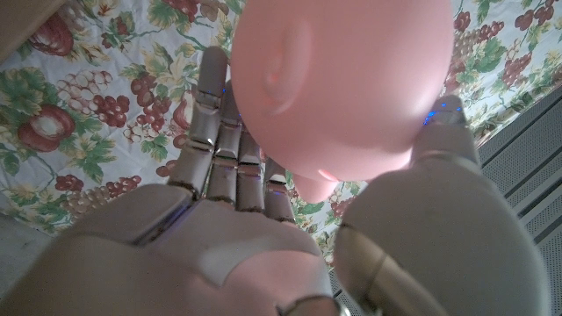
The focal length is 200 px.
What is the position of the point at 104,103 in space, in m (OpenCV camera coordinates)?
(-0.333, -0.106, 0.363)

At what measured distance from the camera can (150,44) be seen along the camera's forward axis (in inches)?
13.74

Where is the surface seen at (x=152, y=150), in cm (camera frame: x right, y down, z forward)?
(-28.0, -2.8, 41.6)

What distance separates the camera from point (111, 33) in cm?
33.0

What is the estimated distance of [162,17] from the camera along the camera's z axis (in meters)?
0.341

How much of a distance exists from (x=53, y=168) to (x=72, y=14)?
0.262 m

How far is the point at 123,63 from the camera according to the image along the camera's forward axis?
0.349m

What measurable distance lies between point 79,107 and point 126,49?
13.1cm

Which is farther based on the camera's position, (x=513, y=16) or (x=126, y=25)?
(x=513, y=16)

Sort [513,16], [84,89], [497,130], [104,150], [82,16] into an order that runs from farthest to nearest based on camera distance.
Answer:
[497,130] → [513,16] → [104,150] → [84,89] → [82,16]

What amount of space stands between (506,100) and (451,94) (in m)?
0.217

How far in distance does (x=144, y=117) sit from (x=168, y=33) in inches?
5.97

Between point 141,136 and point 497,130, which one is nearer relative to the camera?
point 141,136

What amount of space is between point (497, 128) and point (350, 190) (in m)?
0.484

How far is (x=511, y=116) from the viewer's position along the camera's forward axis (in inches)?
23.48

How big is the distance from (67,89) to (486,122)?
1030mm

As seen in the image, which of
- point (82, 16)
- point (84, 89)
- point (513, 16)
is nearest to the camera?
point (82, 16)

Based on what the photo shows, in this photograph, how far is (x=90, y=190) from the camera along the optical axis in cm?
41.3

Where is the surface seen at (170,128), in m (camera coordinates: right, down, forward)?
(-0.237, -0.070, 0.409)

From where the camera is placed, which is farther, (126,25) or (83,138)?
(83,138)

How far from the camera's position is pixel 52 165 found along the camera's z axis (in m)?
0.377

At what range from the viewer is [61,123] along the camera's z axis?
0.356 meters

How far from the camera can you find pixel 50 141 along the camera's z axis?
1.190 ft
